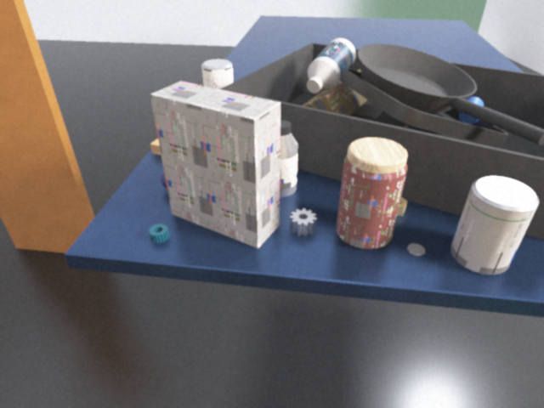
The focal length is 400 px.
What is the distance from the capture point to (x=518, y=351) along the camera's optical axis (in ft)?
4.92

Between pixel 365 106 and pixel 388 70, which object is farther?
pixel 365 106

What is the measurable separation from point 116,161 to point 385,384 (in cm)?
213.0

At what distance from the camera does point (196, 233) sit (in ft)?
1.95

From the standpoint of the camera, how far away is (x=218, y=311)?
165.4cm

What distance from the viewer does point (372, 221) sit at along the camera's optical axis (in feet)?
1.73

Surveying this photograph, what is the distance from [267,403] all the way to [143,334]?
0.56 m

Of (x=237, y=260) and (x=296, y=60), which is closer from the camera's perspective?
(x=237, y=260)

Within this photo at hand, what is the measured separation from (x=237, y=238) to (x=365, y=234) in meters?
0.18

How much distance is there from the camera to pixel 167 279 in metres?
1.80

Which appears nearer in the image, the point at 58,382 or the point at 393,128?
the point at 393,128

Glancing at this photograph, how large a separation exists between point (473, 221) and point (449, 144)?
0.452 feet

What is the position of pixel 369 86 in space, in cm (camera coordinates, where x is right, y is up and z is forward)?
(17.5, 21.2, 71.8)

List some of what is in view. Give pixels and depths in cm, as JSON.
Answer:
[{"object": "tile", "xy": [368, 112], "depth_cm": 93.8}, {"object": "gear", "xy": [159, 233], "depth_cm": 57.2}, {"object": "jar", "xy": [371, 192], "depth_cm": 50.3}, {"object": "can", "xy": [493, 224], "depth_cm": 47.7}]

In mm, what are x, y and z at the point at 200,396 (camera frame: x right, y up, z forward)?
(-244, -655, 1360)

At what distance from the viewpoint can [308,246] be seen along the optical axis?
1.870 ft

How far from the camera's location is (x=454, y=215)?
628 millimetres

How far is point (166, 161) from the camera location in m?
0.57
